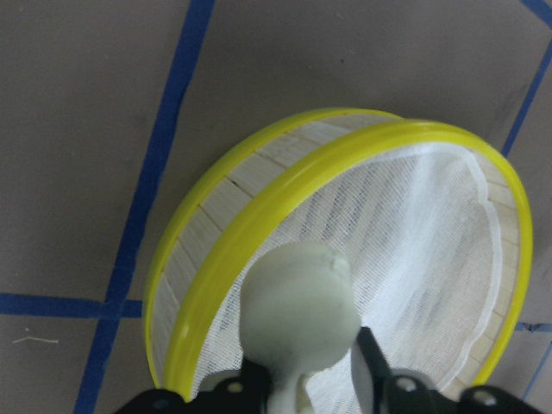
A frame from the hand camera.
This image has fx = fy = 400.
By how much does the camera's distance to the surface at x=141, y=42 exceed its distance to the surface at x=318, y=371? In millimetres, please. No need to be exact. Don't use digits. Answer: thirty-one millimetres
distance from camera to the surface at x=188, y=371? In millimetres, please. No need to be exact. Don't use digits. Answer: one hundred fifty-one millimetres
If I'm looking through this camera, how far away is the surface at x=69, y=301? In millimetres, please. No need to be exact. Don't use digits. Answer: one hundred eighty-three millimetres
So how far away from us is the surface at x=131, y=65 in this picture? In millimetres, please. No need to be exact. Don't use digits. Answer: one hundred sixty-four millimetres
